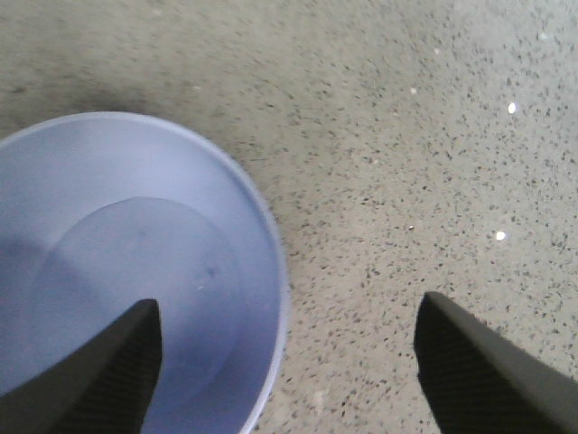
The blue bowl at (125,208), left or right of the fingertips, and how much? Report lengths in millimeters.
left 85
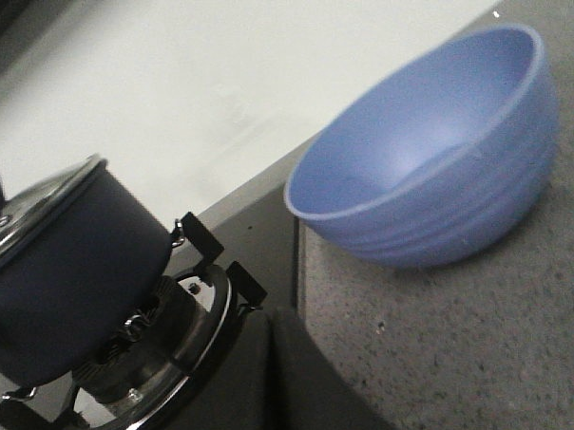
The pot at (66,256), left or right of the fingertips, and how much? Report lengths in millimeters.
left 127
